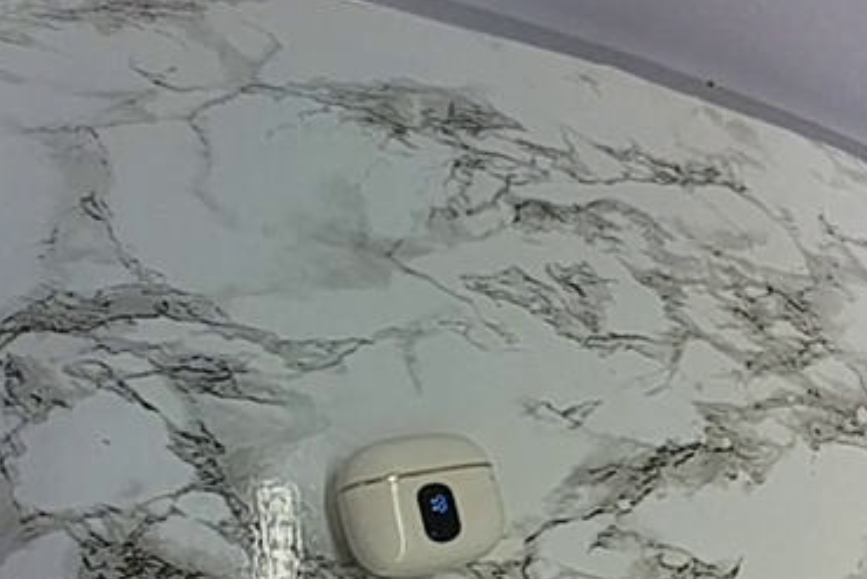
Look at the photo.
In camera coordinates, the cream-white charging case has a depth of 9.4 inches.
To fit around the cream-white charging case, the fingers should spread 2.0 inches.
